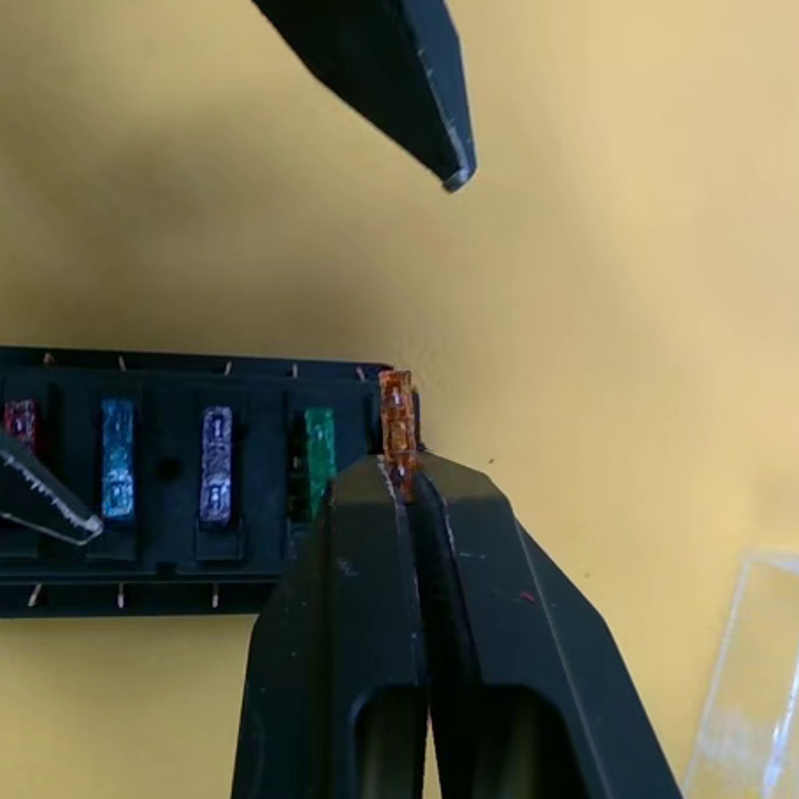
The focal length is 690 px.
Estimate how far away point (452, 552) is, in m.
0.070
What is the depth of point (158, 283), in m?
0.151
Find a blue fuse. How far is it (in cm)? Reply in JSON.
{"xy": [116, 408], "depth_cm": 11.9}
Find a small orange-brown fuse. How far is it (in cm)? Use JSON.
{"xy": [397, 404], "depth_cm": 11.0}
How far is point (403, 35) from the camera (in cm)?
9.2
